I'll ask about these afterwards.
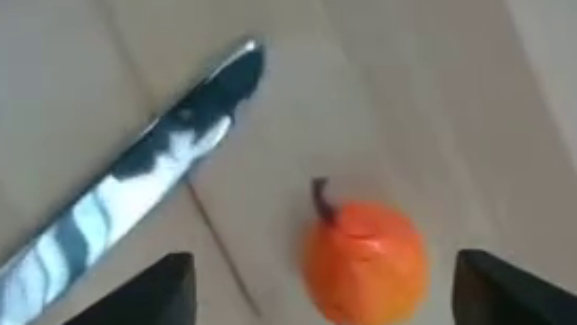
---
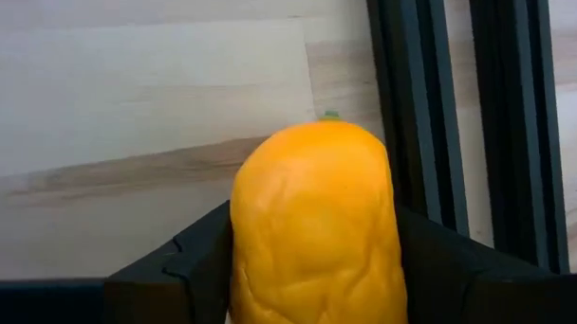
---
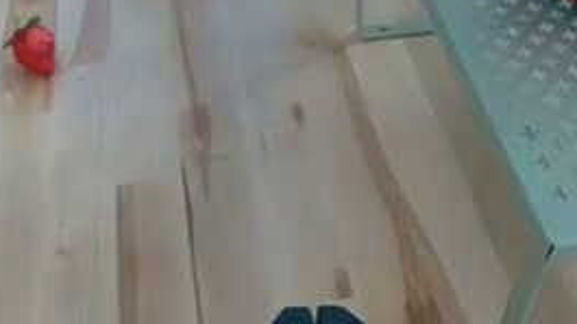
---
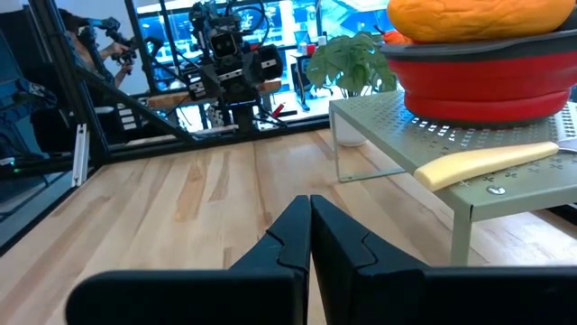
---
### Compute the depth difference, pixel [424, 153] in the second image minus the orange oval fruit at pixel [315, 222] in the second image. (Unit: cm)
4.5

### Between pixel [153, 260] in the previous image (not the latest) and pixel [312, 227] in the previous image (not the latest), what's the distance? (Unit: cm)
9.7

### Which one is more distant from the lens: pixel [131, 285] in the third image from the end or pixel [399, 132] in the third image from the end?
pixel [399, 132] in the third image from the end

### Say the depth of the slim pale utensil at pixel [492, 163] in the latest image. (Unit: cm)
19.0

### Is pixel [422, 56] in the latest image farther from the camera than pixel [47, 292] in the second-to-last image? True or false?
False

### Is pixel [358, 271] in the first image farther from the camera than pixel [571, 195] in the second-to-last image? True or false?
False

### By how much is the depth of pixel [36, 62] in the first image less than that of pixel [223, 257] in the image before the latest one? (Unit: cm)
24.9

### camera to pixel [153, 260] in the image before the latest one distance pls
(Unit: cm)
41.3

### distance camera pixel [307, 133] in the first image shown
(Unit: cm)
17.7

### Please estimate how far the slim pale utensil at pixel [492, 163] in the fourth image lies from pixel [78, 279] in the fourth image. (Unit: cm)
43.7

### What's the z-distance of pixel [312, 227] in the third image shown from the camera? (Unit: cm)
42.8

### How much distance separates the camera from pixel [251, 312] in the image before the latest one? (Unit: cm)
38.7

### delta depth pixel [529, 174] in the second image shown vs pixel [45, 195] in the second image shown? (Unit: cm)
3.8

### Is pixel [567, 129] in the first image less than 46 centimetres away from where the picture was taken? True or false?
True

